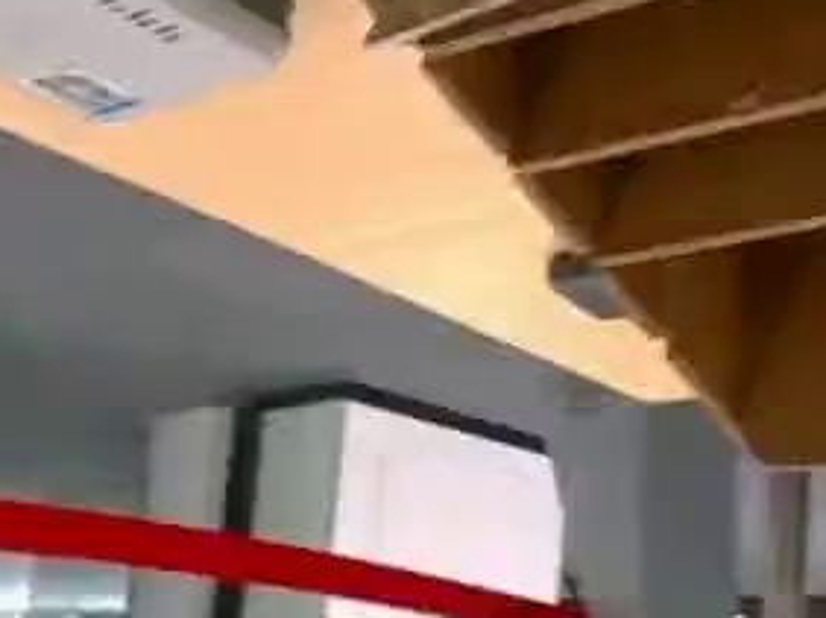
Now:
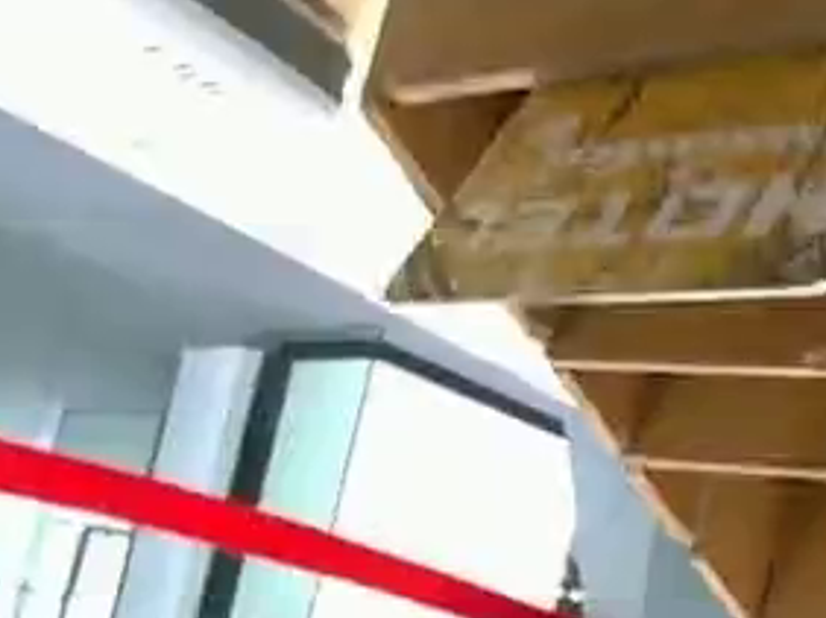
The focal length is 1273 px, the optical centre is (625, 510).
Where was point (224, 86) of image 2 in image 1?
[180, 31]
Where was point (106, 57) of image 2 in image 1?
[68, 18]
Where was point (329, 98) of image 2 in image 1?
[276, 27]
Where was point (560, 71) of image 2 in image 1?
out of view
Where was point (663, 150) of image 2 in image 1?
out of view
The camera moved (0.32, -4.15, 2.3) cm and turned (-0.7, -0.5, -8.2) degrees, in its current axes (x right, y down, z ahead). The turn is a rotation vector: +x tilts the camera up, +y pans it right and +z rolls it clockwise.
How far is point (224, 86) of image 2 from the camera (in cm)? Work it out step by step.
In image 1: (180, 31)
Lens distortion: small
Corrected for the turn = (180, 31) rotated by (0.7, 0.5, 8.2) degrees = (264, -43)
Disparity in y = -43 - 86 = -129 px
Pixels from centre = -43 - 510 = -553 px
Depth = (focal length * move down - pixels from centre * move ahead) / disparity = (1273 * (-4.15) - (-553) * 2.3) / (-129) = (-5282.95 - (-1271.9)) / (-129) = -4011.05 / (-129) = 31.1 cm
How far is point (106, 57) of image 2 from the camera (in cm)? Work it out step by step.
In image 1: (68, 18)
Lens distortion: small
Corrected for the turn = (68, 18) rotated by (0.7, 0.5, 8.2) degrees = (155, -72)
Disparity in y = -72 - 57 = -129 px
Pixels from centre = -72 - 510 = -582 px
Depth = (focal length * move down - pixels from centre * move ahead) / disparity = (1273 * (-4.15) - (-582) * 2.3) / (-129) = (-5282.95 - (-1338.6)) / (-129) = -3944.35 / (-129) = 30.6 cm
